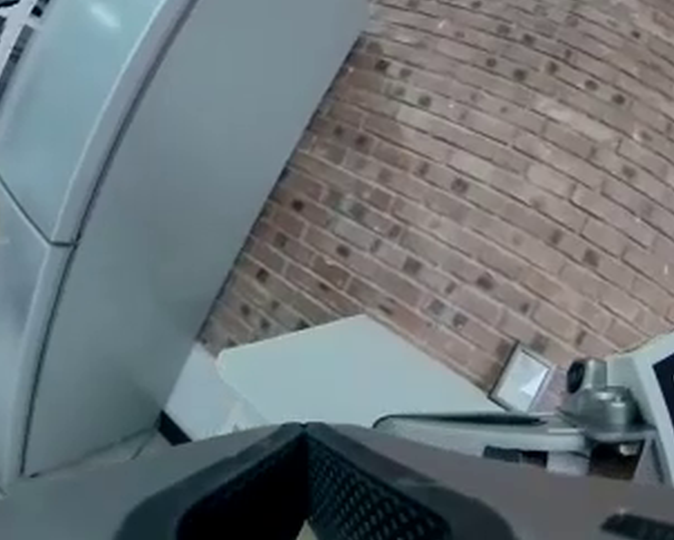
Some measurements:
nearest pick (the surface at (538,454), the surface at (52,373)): surface at (538,454)
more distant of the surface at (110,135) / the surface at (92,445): surface at (92,445)
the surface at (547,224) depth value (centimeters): 74.7
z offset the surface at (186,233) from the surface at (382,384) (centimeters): 16.6
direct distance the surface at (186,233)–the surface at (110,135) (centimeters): 29.8
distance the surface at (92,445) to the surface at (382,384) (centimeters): 83.1
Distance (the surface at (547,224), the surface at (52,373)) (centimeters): 113.2
